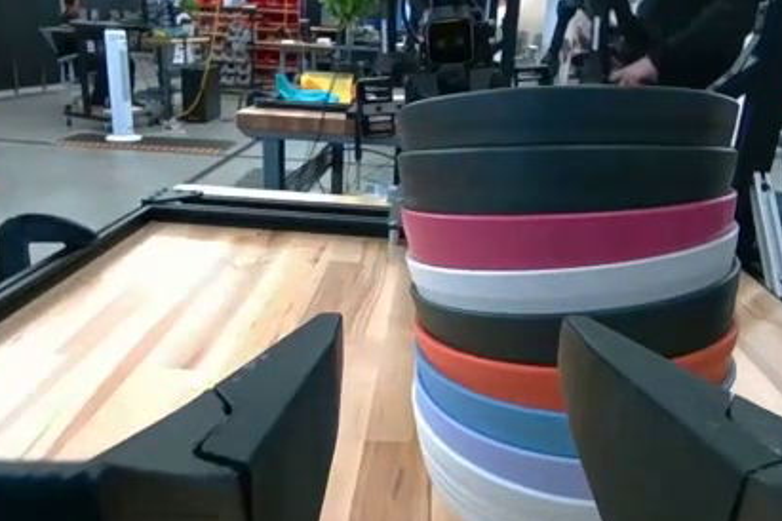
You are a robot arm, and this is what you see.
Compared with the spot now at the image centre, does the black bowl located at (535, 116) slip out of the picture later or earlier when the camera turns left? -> Earlier
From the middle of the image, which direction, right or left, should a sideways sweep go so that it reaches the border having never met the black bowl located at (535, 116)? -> Left
